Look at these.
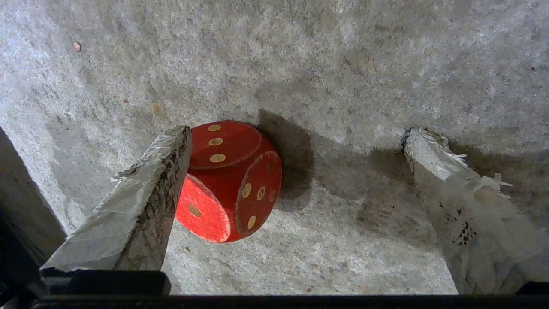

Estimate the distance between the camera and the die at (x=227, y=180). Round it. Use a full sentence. In this image, the depth of the die at (x=227, y=180) is roughly 12 cm.
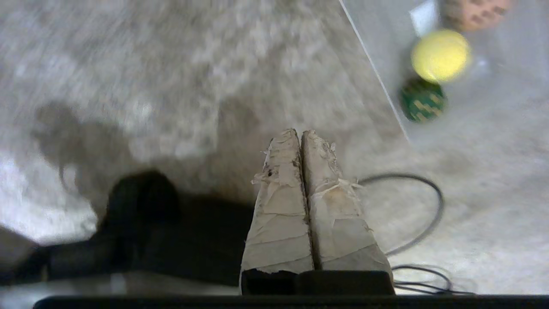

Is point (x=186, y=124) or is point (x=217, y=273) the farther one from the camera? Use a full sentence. Measured from the camera, the farther of point (x=186, y=124) and point (x=217, y=273) is point (x=186, y=124).
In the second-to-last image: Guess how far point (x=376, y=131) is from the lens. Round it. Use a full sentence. The camera depth at point (x=376, y=131) is 12 cm.
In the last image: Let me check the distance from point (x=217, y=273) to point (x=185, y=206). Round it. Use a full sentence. Point (x=217, y=273) and point (x=185, y=206) sit about 25 cm from each other.
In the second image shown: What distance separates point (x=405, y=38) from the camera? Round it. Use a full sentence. Relative to the camera, point (x=405, y=38) sits at a depth of 40 cm.
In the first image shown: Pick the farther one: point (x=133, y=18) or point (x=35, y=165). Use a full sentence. Between point (x=133, y=18) and point (x=35, y=165), the object deeper in the scene is point (x=35, y=165).
